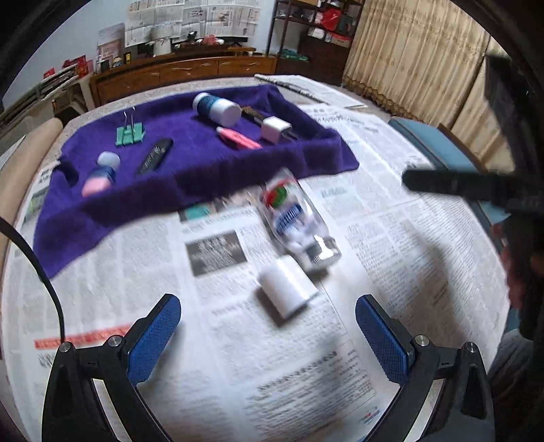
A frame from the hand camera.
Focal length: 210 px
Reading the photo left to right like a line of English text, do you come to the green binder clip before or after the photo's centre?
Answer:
before
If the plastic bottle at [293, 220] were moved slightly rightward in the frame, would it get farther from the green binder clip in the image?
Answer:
yes
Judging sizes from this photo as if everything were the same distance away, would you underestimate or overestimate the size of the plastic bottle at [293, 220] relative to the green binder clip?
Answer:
overestimate
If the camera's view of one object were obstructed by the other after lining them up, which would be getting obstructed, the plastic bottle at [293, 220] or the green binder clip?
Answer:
the green binder clip
